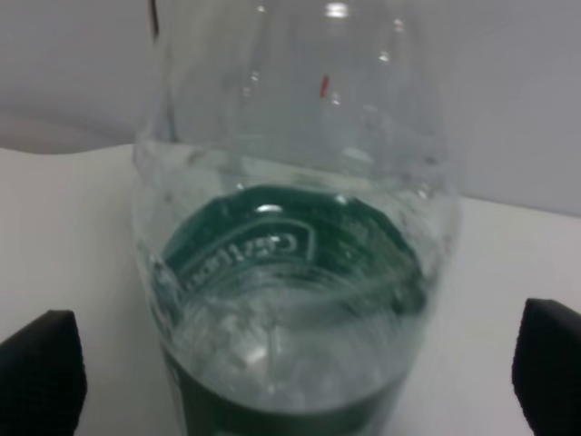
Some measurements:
Report the depth value at the point at (x=498, y=216). I need it in millimeters. Return JSON.
=> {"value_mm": 218}
Give me the depth of the point at (x=18, y=71). I need it in millimeters. Return JSON.
=> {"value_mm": 260}
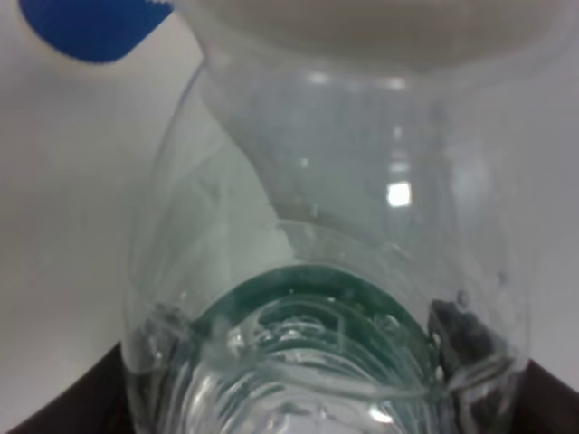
Report the depth value at the point at (x=141, y=235). I need it in millimeters. Return JSON.
=> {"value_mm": 249}
Give me the depth of the point at (x=95, y=39). I need it in millimeters. Return JSON.
=> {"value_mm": 261}
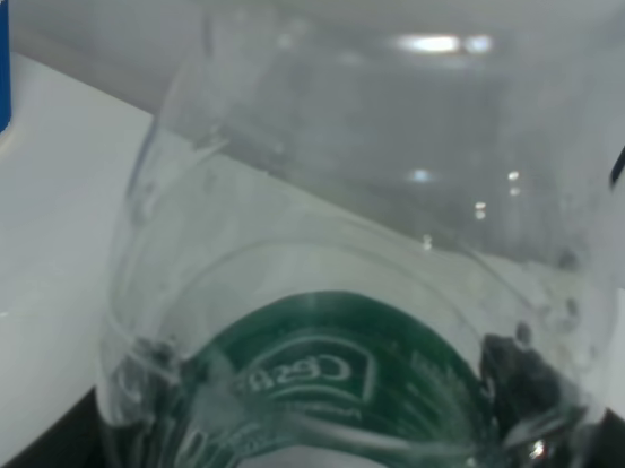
Report the depth value at the point at (x=69, y=181). I need it in millimeters. Return JSON.
=> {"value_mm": 305}
Give me the depth of the point at (x=600, y=92). I need it in millimeters. Return JSON.
=> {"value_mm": 276}
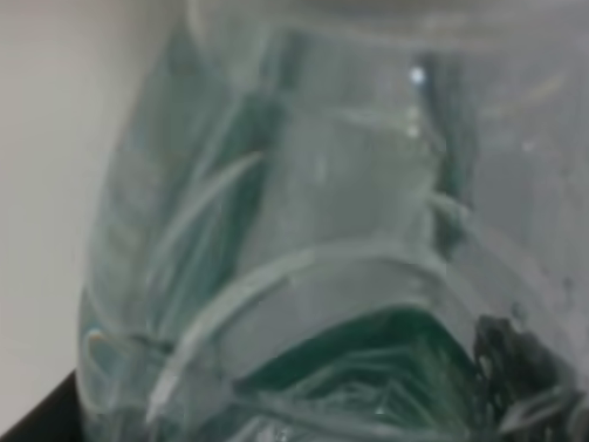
Report the depth value at the point at (x=64, y=399). I need it in millimeters. Return JSON.
=> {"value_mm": 99}
Give me the depth of the point at (x=11, y=258). I need it in millimeters. Return JSON.
=> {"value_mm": 221}
